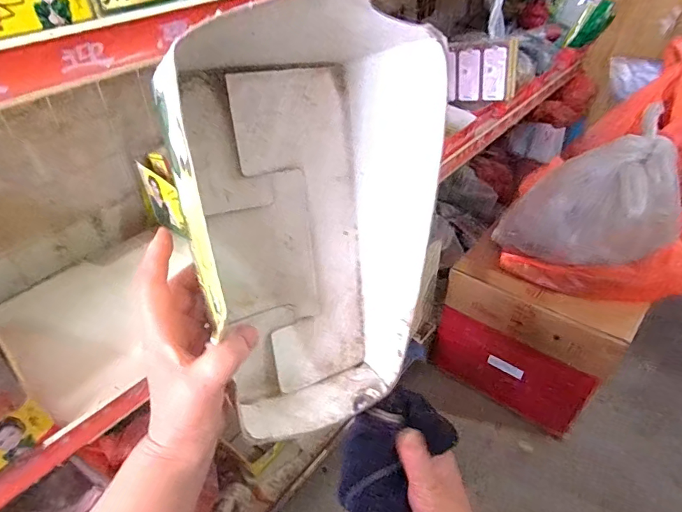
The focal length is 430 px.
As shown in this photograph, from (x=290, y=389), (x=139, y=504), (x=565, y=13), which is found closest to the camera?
(x=139, y=504)

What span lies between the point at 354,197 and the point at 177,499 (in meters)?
0.249

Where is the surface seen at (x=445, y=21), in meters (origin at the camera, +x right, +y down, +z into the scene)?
(0.278, -0.618, 1.259)

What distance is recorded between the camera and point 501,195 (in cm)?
139.0

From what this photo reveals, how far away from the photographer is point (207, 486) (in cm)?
76.5

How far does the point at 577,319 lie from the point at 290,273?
2.580ft

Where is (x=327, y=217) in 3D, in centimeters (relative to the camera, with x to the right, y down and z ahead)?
(-1.1, -2.8, 33.9)

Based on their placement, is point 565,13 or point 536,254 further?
point 565,13

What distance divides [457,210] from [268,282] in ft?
3.980

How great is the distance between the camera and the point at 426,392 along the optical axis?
108.6cm

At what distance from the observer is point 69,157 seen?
0.650 metres

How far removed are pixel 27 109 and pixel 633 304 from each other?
1.068 metres

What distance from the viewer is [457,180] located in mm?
1440

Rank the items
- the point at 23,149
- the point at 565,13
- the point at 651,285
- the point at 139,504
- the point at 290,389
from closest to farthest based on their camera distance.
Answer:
the point at 139,504, the point at 290,389, the point at 23,149, the point at 651,285, the point at 565,13

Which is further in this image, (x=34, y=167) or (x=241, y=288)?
(x=34, y=167)

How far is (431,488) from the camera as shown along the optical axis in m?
0.317

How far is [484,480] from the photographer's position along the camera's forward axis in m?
0.979

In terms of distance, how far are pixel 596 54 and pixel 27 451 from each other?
1.643 m

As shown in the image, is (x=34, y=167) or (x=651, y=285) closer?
(x=34, y=167)

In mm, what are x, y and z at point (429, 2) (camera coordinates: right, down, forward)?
(219, -625, 1179)

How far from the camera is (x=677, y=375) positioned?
1.105m

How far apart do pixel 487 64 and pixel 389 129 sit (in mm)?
823

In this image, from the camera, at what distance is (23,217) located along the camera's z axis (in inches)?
24.89
